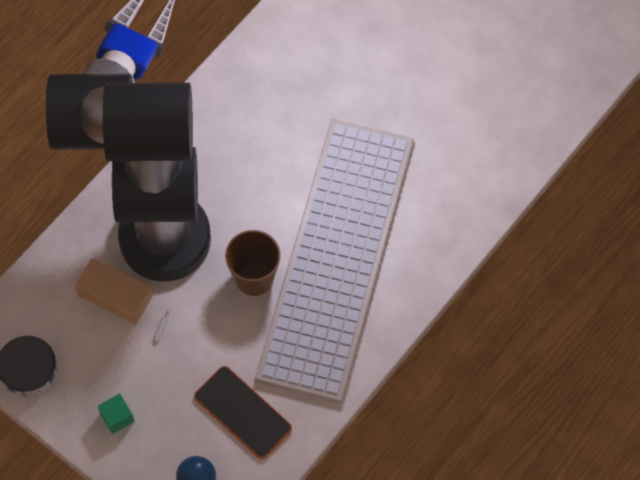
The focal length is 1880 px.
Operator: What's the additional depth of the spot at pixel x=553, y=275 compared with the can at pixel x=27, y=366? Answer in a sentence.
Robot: My estimate is 0.95 m.
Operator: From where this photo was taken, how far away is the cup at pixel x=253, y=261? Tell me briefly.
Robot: Roughly 2.78 m from the viewpoint.
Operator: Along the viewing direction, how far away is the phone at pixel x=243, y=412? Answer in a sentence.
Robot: Its depth is about 2.68 m.
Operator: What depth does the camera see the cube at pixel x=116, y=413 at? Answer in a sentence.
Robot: That's 2.65 m.
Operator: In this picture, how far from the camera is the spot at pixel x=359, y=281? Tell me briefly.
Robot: 2.75 m or so.
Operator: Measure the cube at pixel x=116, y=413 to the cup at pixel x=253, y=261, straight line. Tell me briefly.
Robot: Just about 0.31 m.
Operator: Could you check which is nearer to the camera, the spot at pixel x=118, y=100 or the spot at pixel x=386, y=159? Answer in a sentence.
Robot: The spot at pixel x=118, y=100 is in front.
